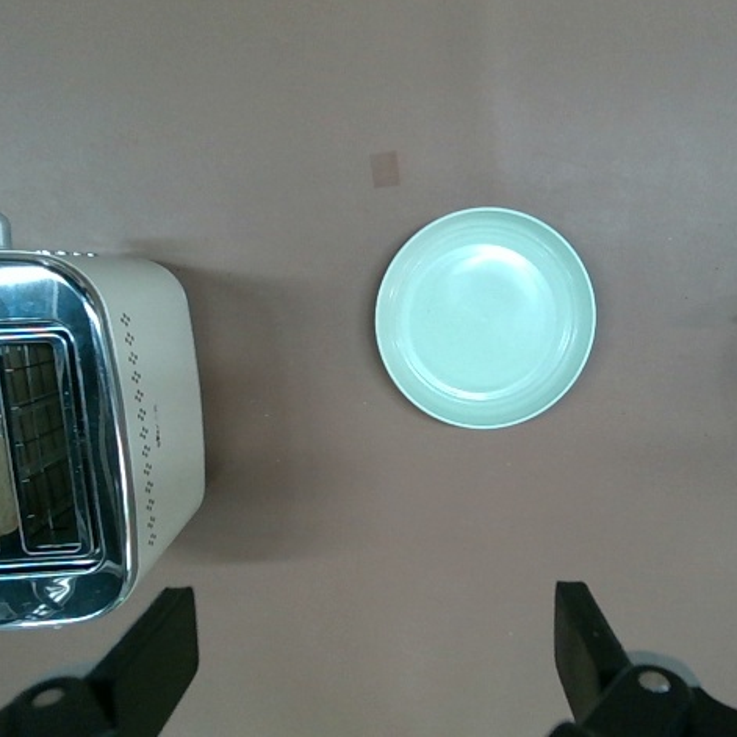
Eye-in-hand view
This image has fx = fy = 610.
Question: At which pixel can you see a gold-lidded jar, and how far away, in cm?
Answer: Not found

Question: Give the pixel coordinates of the mint green plate.
Answer: (487, 316)

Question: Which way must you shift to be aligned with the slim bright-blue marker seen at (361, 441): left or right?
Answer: Slim bright-blue marker not found

Question: Locate the toaster with one point.
Answer: (147, 393)

